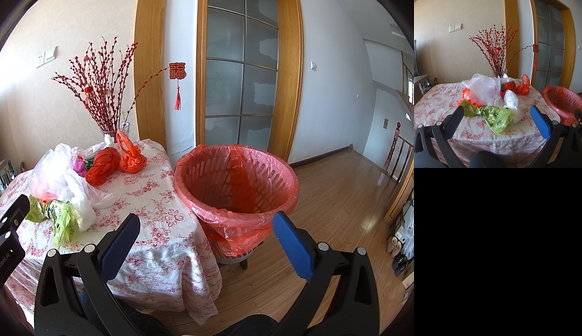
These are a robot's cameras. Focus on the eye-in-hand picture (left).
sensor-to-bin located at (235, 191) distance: 50.8 cm
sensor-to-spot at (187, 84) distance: 84.4 cm
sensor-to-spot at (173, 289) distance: 27.5 cm
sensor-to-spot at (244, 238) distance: 25.2 cm
